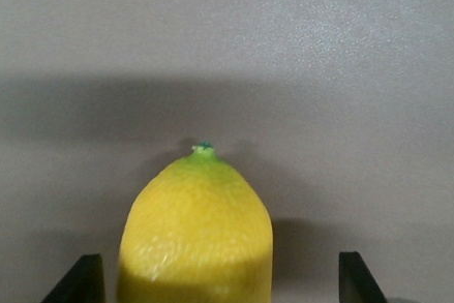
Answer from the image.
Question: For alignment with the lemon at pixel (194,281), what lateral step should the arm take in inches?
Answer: Left by 0.3 in.

